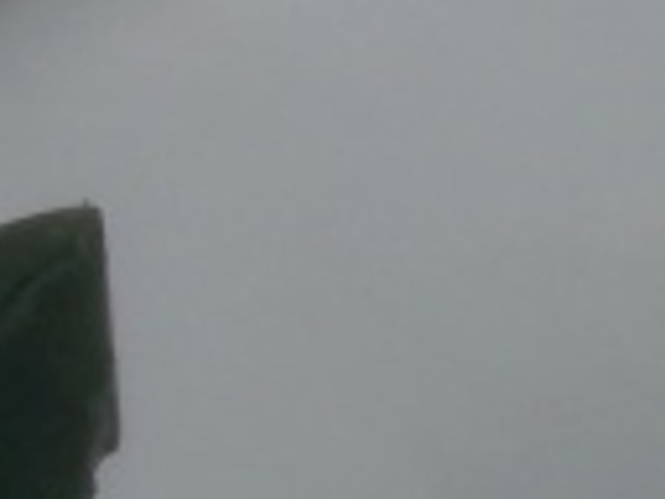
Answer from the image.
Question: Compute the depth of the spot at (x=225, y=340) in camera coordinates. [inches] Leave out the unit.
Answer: 10.9

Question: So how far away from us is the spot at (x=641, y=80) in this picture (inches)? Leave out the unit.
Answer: 12.5

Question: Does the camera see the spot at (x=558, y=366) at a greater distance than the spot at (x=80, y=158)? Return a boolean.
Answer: false

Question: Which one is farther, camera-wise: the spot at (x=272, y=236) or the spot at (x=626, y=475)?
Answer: spot at (x=272, y=236)

